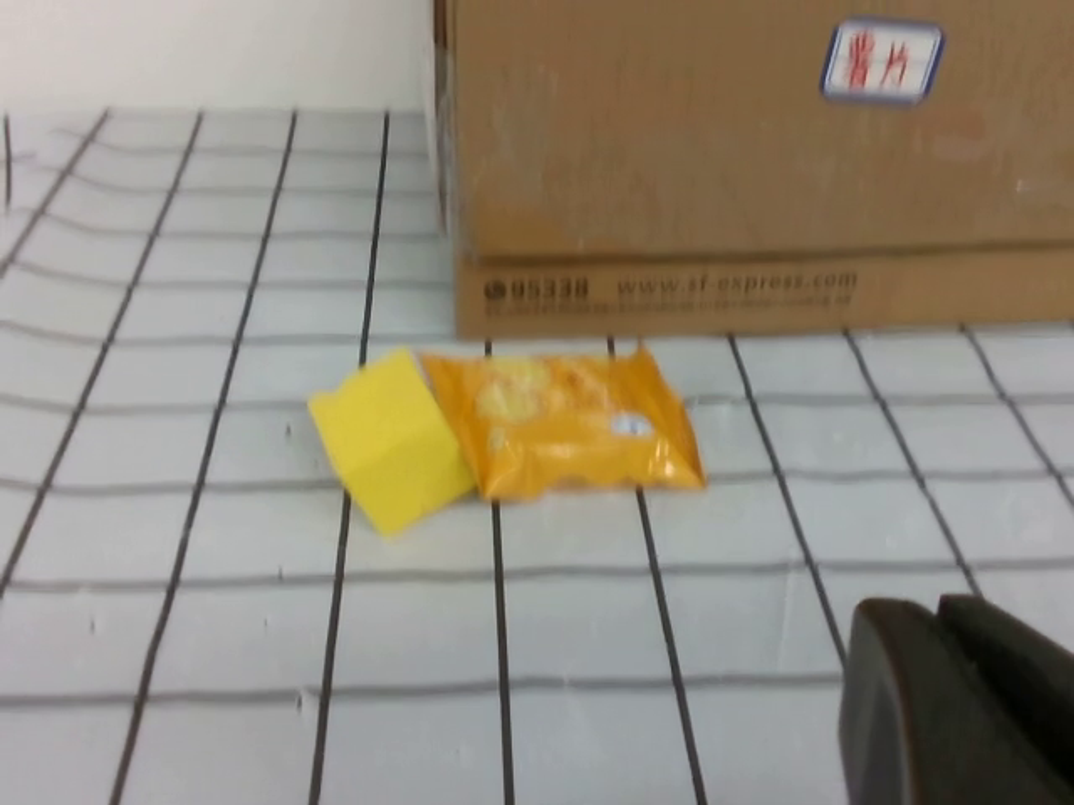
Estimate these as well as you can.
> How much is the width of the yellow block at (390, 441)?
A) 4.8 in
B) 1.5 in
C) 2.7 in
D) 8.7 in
B)
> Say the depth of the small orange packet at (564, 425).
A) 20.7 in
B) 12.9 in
B)
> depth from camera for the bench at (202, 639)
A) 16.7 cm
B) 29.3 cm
B)
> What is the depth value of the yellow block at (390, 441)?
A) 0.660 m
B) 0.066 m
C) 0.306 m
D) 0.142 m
C)
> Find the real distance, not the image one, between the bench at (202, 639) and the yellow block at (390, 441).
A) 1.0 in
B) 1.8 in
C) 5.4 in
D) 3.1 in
D)
